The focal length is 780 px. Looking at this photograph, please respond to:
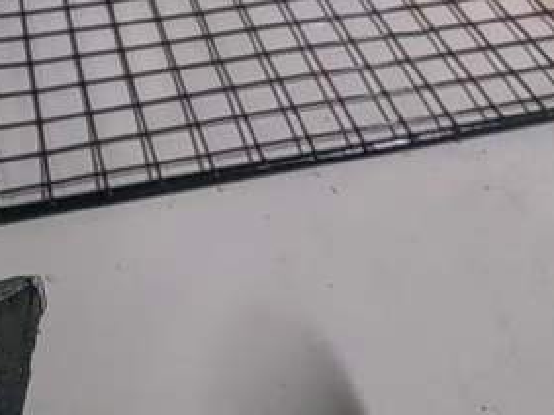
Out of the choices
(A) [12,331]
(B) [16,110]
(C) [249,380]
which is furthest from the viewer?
(B) [16,110]

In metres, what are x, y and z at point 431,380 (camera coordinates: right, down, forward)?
(0.029, 0.033, 0.146)

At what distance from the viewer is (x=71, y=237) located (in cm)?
16.8

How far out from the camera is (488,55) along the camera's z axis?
223 millimetres

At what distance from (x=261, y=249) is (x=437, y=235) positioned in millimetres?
39

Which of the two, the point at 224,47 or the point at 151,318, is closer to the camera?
the point at 151,318

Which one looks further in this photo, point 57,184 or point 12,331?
point 57,184

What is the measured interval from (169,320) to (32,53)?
0.334ft

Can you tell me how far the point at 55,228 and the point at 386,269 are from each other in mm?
73

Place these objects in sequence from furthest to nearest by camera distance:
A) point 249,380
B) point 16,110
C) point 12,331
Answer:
1. point 16,110
2. point 249,380
3. point 12,331

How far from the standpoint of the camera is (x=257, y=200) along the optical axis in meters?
0.178

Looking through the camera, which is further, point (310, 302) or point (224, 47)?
point (224, 47)

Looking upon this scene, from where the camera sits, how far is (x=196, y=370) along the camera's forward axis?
0.144 m

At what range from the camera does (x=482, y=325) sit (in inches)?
6.11

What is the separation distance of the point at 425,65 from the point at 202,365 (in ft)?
0.375

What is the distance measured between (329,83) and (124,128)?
56mm

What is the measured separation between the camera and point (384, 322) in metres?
0.154

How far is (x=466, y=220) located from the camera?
6.92 inches

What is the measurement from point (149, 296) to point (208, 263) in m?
0.015

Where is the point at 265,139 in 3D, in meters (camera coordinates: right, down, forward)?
(-0.003, -0.017, 0.192)

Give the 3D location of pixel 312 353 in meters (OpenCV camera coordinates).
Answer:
(0.007, 0.028, 0.149)

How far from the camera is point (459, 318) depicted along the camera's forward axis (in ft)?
0.512

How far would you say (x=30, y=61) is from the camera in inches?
8.32
